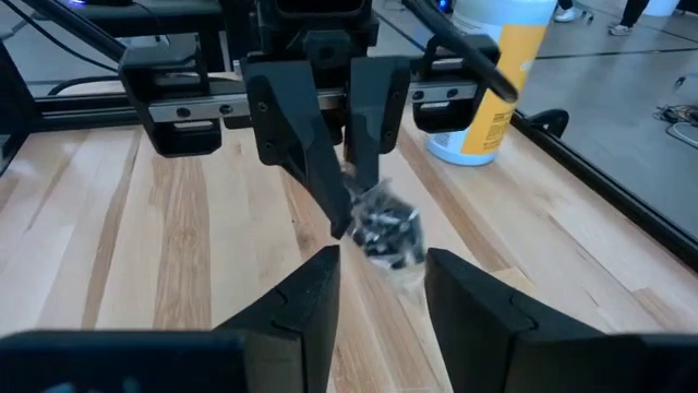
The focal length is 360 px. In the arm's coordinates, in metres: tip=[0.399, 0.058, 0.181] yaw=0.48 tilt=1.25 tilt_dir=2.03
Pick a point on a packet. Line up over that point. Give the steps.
Packet: pixel (387, 231)
Going straight down, the gripper lands: below the picture
Offset right in the picture ~ 0.003 m
Offset up in the picture ~ 0.017 m
Picture right, in the arm's axes = (cos(yaw), sin(yaw)) = (cos(0.48), sin(0.48)) = (0.887, 0.462)
Picture up, in the arm's axes = (-sin(yaw), cos(yaw)) = (-0.462, 0.887)
Move = offset right * picture right + offset up * picture up = 0.003 * (0.887, 0.462) + 0.017 * (-0.462, 0.887) = (-0.005, 0.016) m
Goal = tip + move = (0.399, 0.058) + (-0.005, 0.016) = (0.394, 0.074) m
Length of the move = sqrt((-0.005)**2 + 0.016**2) = 0.017 m
Lined up already (within 0.02 m)? 0.017 < 0.02, so yes
